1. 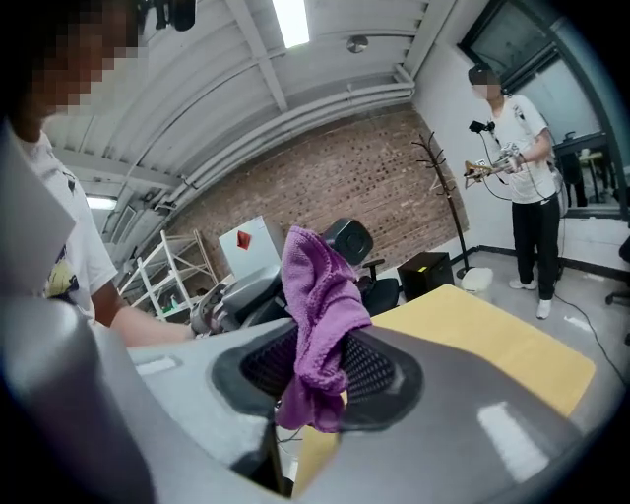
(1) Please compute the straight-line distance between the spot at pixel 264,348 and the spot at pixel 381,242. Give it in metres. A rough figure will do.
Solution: 2.0 metres
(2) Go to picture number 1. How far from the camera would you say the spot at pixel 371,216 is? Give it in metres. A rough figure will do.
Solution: 1.8 metres
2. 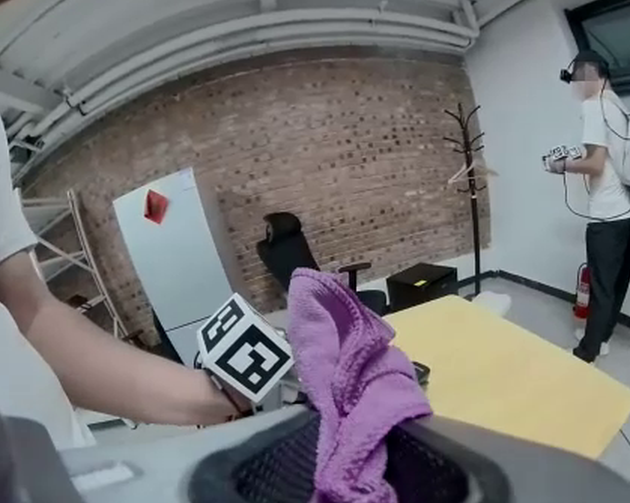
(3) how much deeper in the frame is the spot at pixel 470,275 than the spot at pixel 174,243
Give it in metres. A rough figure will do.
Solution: 1.0 metres
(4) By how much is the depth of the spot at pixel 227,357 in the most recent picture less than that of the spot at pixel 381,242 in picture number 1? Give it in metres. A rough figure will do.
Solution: 1.7 metres
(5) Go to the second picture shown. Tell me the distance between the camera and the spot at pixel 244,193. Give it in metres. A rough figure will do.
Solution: 1.9 metres
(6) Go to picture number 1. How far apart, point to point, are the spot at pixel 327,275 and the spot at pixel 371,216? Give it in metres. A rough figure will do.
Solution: 1.9 metres
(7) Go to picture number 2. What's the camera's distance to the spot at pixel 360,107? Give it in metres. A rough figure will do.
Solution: 1.9 metres
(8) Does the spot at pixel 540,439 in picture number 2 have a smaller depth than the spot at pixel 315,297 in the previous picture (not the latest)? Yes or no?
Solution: no
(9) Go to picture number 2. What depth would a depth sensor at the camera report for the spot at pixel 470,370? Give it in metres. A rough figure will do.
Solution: 0.3 metres
